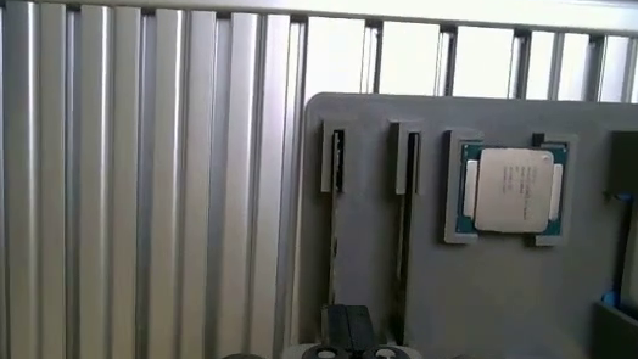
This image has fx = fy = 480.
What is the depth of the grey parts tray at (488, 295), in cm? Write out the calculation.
Actual size ≈ 17.7 cm
Edge pixels: (300, 226), (625, 238)
Size in pixels = √((625 − 300)² + (238 − 226)²) = 325 px
Depth = focal length × actual size ÷ size in pixels = 480 × 17.7 ÷ 325 = 26.1 cm
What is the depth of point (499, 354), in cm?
26.5
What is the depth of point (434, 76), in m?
0.26
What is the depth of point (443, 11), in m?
0.26
